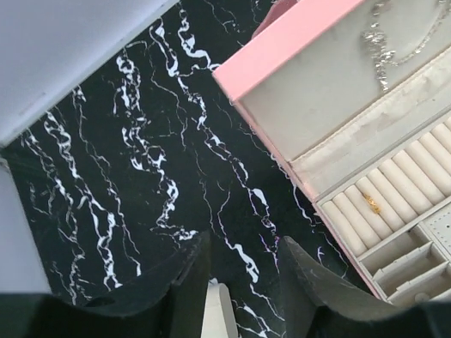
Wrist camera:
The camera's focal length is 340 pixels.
Reading this image like a line of English text, which would you reach first, the lid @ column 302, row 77 or the cream block @ column 430, row 143? -> the lid
Which way would a fan aimed from the cream block @ column 430, row 143 at the lid push the air, left or right as seen by the camera? -> left
Suppose the image is a map with north at the bottom. Is the lid north of the cream block @ column 430, row 143? -> no
To get the lid sharp after focusing on the cream block @ column 430, row 143, would the focus have to move closer in? -> yes
